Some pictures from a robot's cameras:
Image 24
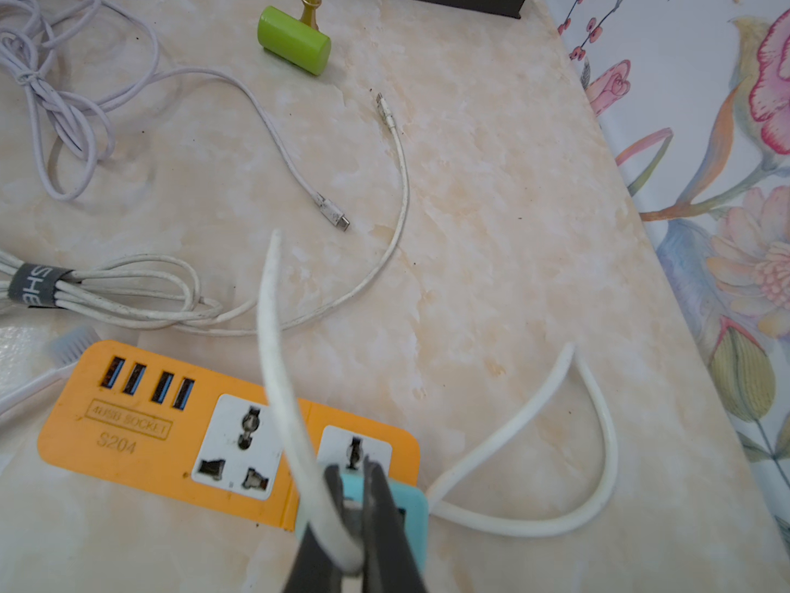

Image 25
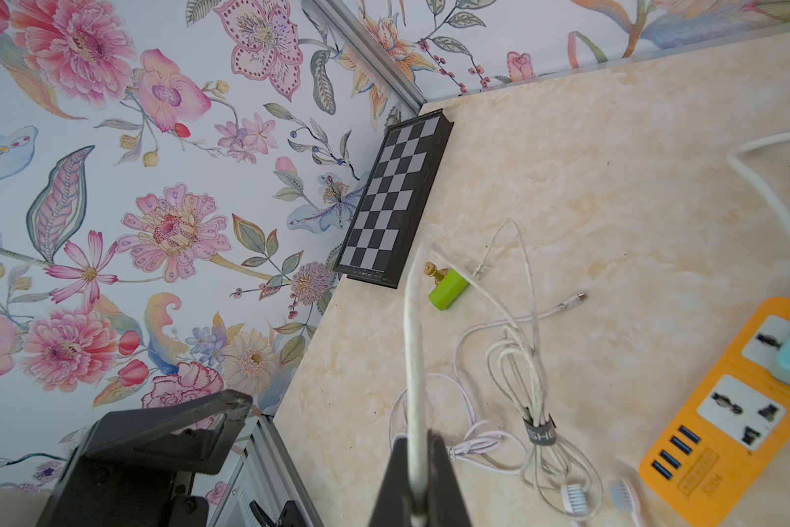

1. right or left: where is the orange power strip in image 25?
Right
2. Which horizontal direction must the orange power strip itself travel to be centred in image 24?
Right
